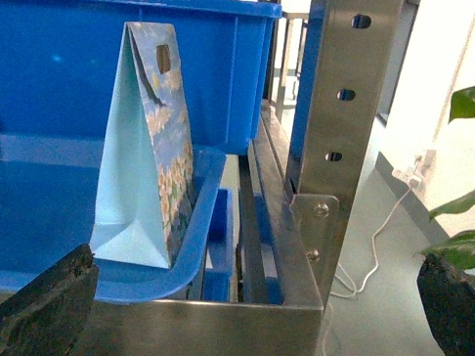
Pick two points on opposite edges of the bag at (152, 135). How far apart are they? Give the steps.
True size ≈ 17.5 cm
Endpoints: (135, 263), (167, 23)
Size in pixels = sqrt((167 - 135)^2 + (263 - 23)^2) = 242 px
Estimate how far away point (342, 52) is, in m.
0.26
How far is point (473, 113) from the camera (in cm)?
86.4
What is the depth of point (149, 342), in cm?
21.4
